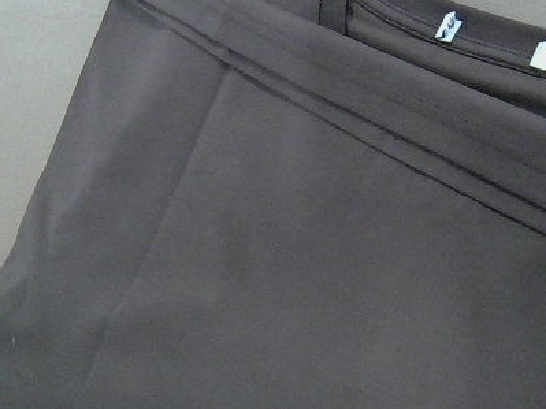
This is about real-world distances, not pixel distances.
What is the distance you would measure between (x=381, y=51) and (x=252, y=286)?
143 mm

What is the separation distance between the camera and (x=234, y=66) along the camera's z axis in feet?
1.20

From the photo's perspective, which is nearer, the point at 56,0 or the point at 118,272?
the point at 118,272

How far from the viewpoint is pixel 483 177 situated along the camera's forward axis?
300 mm

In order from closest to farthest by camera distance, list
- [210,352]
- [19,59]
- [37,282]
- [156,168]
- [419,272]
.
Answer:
[419,272] < [210,352] < [156,168] < [37,282] < [19,59]

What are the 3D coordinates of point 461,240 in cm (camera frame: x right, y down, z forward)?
(9.2, 1.7, 30.2)

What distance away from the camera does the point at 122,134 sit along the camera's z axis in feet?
1.29

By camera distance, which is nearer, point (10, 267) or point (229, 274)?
point (229, 274)

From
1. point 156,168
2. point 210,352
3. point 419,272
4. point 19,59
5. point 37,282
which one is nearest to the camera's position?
point 419,272

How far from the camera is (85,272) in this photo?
391 mm

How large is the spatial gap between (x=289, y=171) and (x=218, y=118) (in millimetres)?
56

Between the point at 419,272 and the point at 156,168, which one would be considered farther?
the point at 156,168

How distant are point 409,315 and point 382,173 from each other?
7.4 cm

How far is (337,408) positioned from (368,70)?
175 millimetres

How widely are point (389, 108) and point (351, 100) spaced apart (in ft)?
0.07

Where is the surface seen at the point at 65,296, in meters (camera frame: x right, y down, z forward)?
(-0.127, 0.056, 0.395)

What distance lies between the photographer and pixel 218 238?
35.7 centimetres

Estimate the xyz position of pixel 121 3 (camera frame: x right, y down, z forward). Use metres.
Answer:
(-0.094, -0.124, 0.405)

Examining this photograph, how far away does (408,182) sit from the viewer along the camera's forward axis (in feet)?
1.04

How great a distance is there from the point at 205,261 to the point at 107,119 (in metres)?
0.11

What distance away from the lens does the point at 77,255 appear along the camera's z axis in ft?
1.30

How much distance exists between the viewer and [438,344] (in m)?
0.30

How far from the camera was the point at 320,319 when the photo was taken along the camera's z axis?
1.070ft
